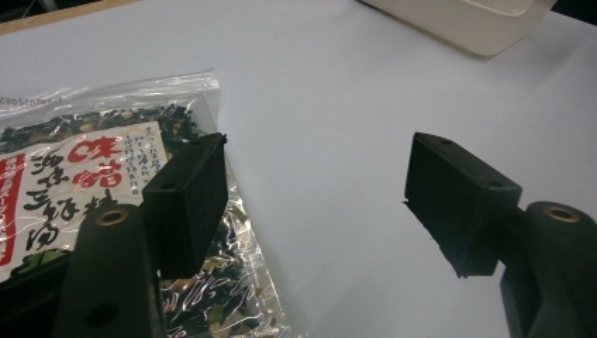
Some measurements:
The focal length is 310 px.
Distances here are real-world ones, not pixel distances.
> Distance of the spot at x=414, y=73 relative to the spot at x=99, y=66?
In the real scene, the spot at x=99, y=66 and the spot at x=414, y=73 are separated by 313 millimetres, point to point.
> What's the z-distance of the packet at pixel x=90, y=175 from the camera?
The distance from the camera to the packet at pixel x=90, y=175 is 183 millimetres.
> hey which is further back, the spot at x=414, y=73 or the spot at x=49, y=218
For the spot at x=414, y=73 versus the spot at x=49, y=218, the deeper object is the spot at x=414, y=73.
